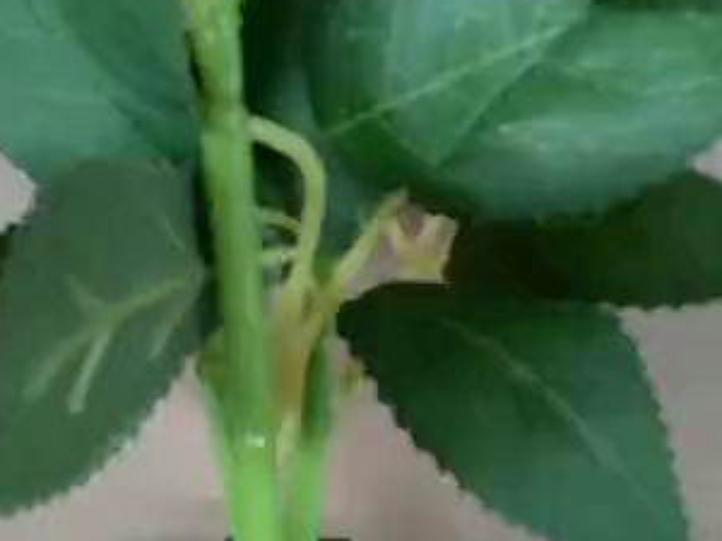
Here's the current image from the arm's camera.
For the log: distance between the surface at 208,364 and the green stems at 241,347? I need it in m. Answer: 0.006 meters
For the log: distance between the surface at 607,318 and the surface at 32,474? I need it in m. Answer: 0.072 meters
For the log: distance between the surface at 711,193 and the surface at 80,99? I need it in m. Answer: 0.082 meters
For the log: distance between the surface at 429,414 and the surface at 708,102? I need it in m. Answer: 0.047 meters
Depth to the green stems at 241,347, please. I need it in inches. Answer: 4.3 inches, roughly.
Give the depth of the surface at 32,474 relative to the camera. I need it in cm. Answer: I'd say 8.5 centimeters.
